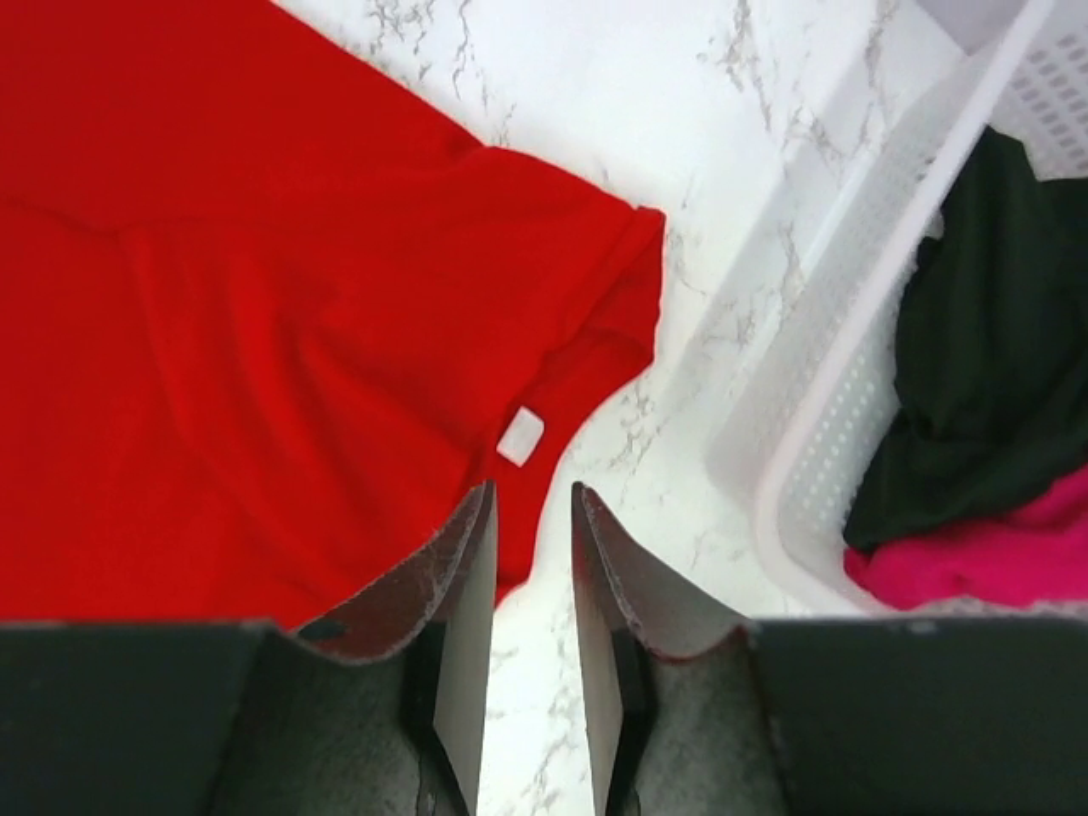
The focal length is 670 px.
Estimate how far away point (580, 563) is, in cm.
12.4
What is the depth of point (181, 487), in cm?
30.1
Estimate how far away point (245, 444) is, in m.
0.306
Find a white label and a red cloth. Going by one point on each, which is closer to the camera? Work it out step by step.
White label: at (522, 434), depth ≈ 34.0 cm
Red cloth: at (289, 301), depth ≈ 30.5 cm
Compare the depths: 30.5 < 34.0
Answer: red cloth
